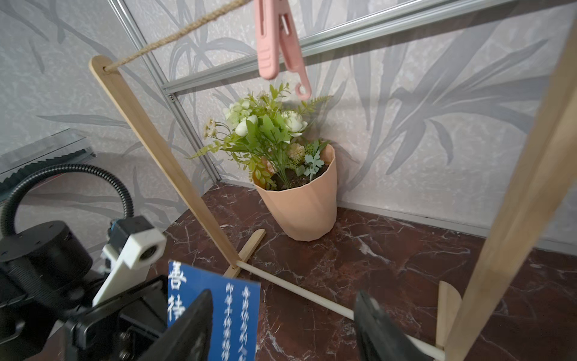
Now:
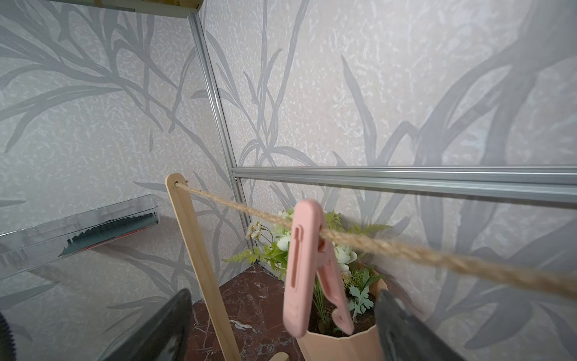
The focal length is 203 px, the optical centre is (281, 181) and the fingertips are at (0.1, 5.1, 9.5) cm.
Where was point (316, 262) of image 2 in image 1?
[278, 8]
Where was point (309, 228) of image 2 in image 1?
out of view
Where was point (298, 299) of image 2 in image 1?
[267, 43]
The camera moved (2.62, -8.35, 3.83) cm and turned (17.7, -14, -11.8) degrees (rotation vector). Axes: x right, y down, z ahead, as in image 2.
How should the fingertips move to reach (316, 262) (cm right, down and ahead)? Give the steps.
Same point in image 1: (278, 8)
Lens distortion: small, but non-square pixels can throw off triangulation
Estimated depth ≈ 9.4 cm
Right of the camera ≈ 1.6 cm
Down from the camera ≈ 3.5 cm
Offset = (right, down, depth) - fingertips = (1.6, 3.5, 9.4) - (0.1, 5.1, 9.5) = (1.5, -1.6, -0.1) cm
Would the fingertips close on that exact spot? maybe
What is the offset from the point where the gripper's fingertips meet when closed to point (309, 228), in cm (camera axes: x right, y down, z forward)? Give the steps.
Same point in image 1: out of view, so can't triangulate
Estimated depth ≈ 9.2 cm
Right of the camera = (x - centre x) * depth / focal length = (309 - 281) * 9.2 / 203 = 1.3 cm
Down from the camera = (y - centre y) * depth / focal length = (228 - 181) * 9.2 / 203 = 2.1 cm
Offset = (right, down, depth) - fingertips = (1.3, 2.1, 9.2) - (0.1, 5.1, 9.5) = (1.2, -3.0, -0.3) cm
Would the fingertips close on that exact spot? no
